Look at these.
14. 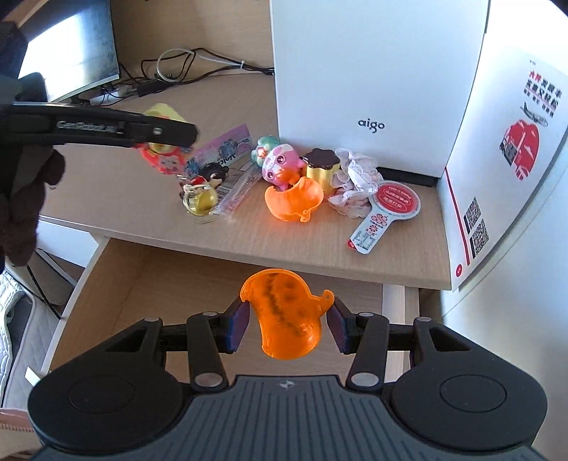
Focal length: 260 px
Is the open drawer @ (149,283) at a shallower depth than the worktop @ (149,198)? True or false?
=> false
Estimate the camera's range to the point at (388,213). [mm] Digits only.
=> 252
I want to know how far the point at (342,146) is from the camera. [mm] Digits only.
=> 276
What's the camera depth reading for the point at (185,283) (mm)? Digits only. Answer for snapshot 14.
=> 368
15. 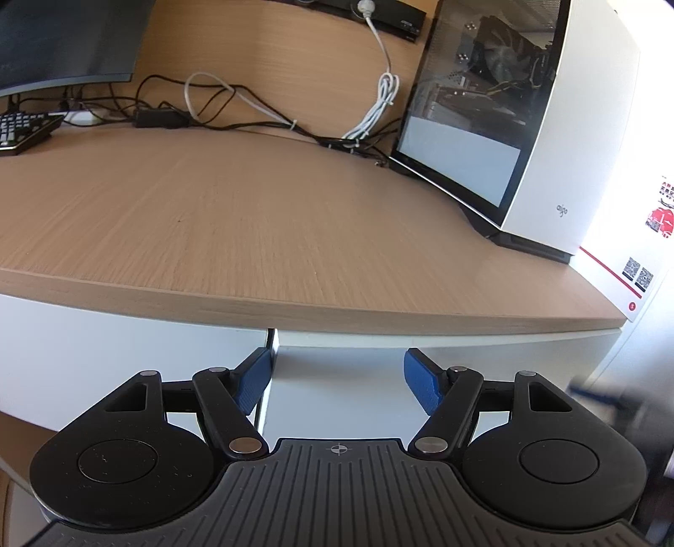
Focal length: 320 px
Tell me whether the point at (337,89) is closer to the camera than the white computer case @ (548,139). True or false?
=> false
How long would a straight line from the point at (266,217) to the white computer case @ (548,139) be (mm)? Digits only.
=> 309
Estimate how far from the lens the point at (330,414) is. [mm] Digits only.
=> 168
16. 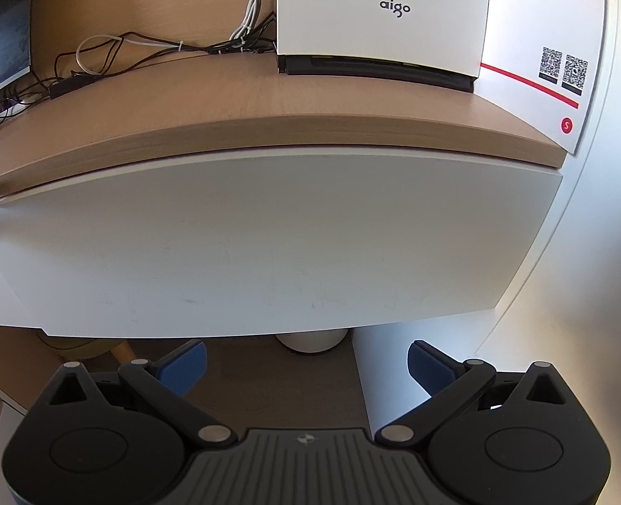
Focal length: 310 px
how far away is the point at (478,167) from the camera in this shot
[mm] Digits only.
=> 177
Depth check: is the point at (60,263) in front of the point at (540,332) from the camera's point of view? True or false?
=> true
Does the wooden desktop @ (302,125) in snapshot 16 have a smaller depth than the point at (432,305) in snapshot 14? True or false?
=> true
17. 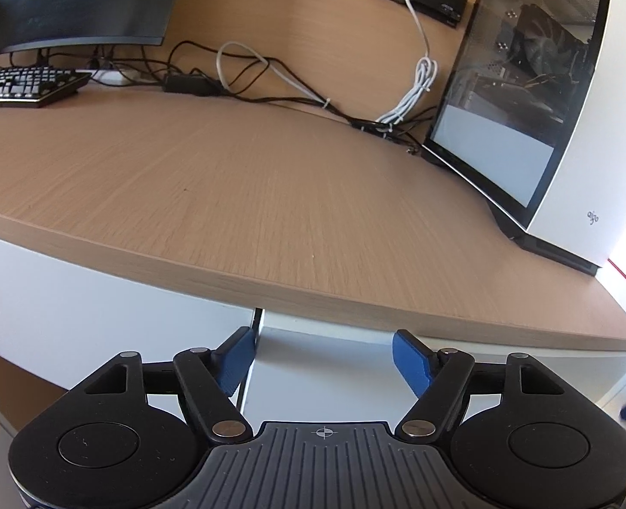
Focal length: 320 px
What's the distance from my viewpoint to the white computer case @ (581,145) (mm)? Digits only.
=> 232
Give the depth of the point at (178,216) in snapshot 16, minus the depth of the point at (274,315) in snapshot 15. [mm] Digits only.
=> 34
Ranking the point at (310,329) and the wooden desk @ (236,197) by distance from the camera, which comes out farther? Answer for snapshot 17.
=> wooden desk @ (236,197)
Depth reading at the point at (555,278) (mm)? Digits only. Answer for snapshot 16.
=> 203
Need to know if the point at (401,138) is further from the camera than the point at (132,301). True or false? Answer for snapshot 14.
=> false
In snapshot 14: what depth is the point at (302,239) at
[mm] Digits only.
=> 255
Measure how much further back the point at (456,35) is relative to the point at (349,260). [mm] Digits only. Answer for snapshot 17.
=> 320
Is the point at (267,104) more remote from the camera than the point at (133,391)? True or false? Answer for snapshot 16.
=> true
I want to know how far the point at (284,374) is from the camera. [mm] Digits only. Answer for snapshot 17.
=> 159
